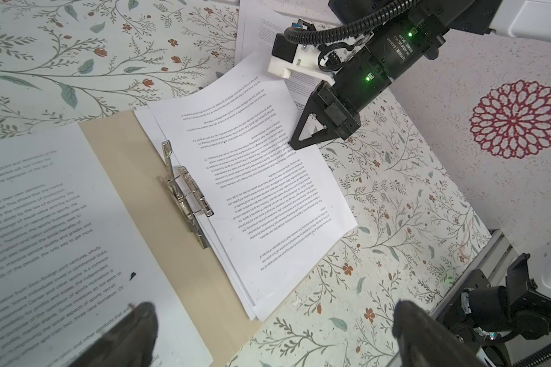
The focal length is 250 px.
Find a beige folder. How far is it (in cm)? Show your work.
Location: (126, 154)
Edges: (127, 111), (224, 364)
Size in pixels = sqrt((224 - 127)^2 + (364 - 111)^2) = 271 px
Physical size: about 30.9 cm
Distance = focal length * physical size / size in pixels = 250 * 30.9 / 271 = 28.5 cm
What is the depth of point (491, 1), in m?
0.223
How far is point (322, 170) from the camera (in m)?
0.453
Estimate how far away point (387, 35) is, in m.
0.281
